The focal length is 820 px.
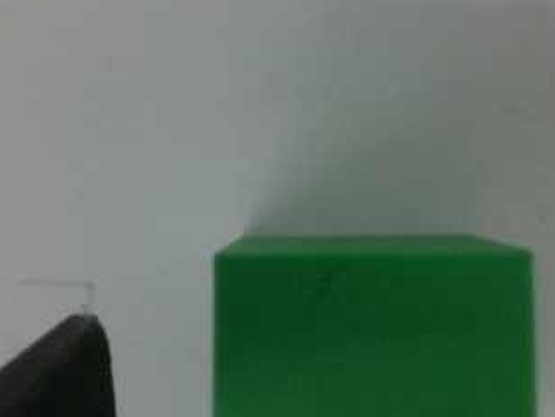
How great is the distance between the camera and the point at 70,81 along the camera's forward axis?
6.62 inches

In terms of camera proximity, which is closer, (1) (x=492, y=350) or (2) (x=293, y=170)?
(1) (x=492, y=350)

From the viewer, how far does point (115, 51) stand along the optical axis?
0.17 meters

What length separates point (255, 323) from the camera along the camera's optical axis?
4.84 inches

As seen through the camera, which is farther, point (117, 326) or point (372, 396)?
point (117, 326)

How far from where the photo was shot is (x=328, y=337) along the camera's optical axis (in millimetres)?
123

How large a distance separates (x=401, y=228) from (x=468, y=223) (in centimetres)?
1.4

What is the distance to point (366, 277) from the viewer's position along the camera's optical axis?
4.86 inches

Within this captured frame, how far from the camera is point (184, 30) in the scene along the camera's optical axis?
169 millimetres

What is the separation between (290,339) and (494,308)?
3.2 centimetres

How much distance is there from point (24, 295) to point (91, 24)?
0.185ft

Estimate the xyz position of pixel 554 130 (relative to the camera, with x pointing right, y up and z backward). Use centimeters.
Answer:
(5.8, 1.6, -16.9)

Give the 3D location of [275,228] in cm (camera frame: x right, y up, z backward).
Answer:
(0.0, -0.4, -16.8)

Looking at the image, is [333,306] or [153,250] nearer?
[333,306]

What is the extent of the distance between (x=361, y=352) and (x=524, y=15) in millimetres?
87

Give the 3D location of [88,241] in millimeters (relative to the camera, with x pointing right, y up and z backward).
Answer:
(-38, -7, -168)

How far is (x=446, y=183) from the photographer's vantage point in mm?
169

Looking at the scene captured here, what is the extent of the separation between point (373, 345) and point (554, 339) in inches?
2.46

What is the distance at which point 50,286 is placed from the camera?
16.8 centimetres

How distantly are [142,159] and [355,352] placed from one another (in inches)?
2.66

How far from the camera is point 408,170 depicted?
169mm
